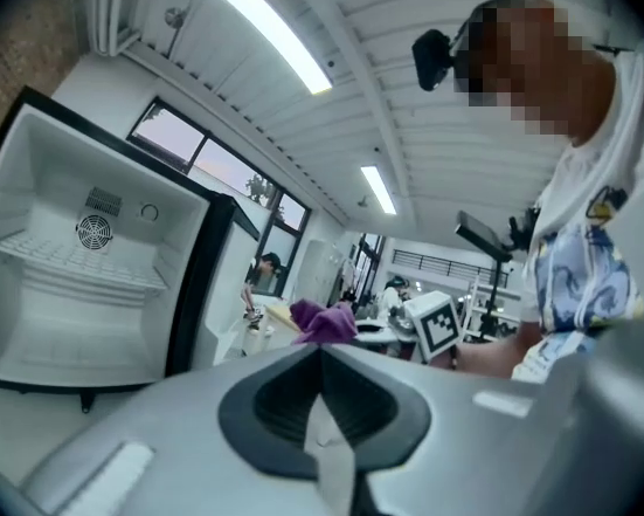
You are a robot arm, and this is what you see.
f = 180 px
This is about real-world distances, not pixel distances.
The direct distance between the spot at pixel (188,146) and the spot at pixel (242,132) works out to 0.74 m.
Measured from the camera, the spot at pixel (282,235) is 3.32 m away.
Measured from the camera, the spot at pixel (285,238) is 3.40 m away.
Measured from the camera, the farther of the spot at pixel (445,224) and the spot at pixel (242,132) is the spot at pixel (445,224).
